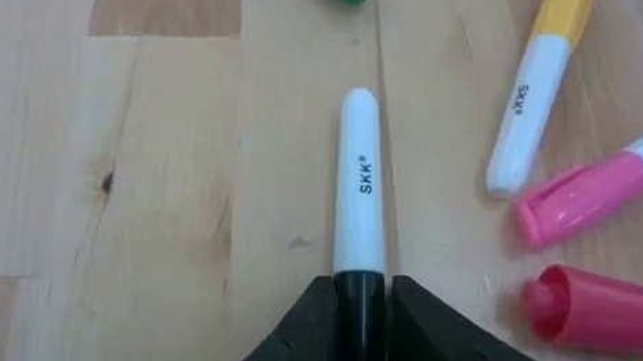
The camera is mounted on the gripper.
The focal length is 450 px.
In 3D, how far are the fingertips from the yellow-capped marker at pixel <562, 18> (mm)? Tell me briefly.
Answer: The gap is 89 millimetres.
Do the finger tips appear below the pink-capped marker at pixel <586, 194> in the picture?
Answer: Yes.
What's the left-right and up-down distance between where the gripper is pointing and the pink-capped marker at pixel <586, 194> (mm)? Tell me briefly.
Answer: Just 52 millimetres right and 24 millimetres up.
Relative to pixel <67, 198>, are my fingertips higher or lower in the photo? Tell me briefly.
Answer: In the photo, the fingertips appear lower than pixel <67, 198>.
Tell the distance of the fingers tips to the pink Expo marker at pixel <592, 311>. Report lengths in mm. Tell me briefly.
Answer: Distance is 48 millimetres.
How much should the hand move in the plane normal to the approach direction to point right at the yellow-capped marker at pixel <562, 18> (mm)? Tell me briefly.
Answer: Move 54 millimetres right and 63 millimetres up.
